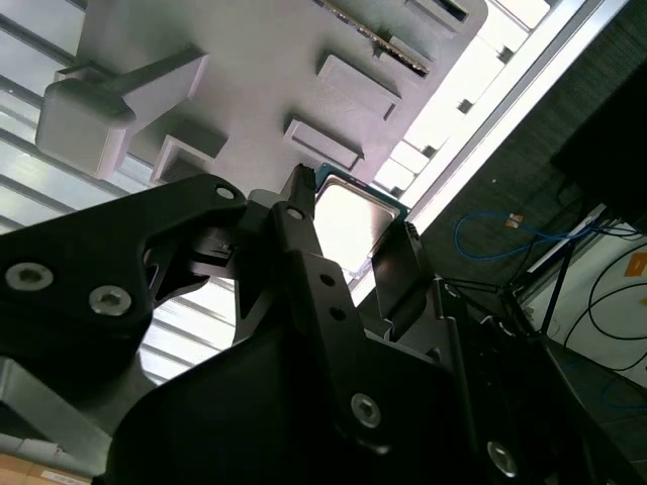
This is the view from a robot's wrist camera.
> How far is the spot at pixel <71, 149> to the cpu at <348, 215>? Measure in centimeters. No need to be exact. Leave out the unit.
11
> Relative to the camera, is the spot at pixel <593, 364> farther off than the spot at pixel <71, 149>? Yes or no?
Yes
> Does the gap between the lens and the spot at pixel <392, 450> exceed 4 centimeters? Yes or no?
Yes
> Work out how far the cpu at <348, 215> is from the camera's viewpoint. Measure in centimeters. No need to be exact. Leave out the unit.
15
